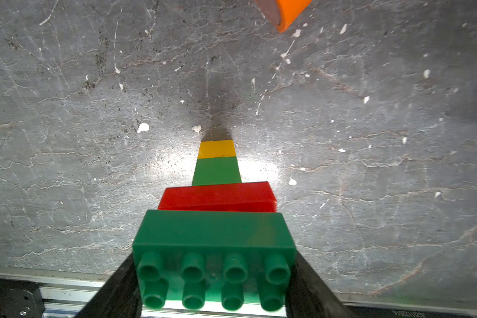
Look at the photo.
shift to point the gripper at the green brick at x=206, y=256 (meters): 0.003 left and 0.021 up
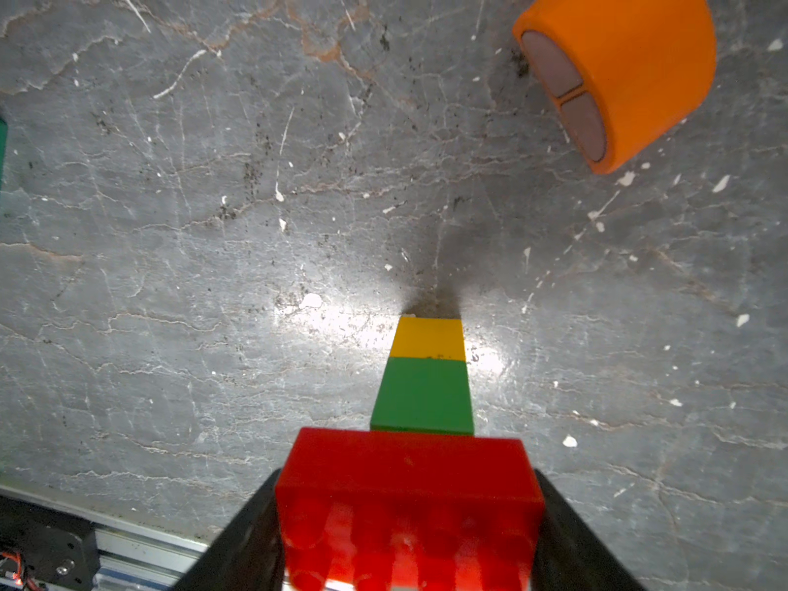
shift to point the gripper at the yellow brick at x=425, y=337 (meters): 0.006 right and 0.006 up
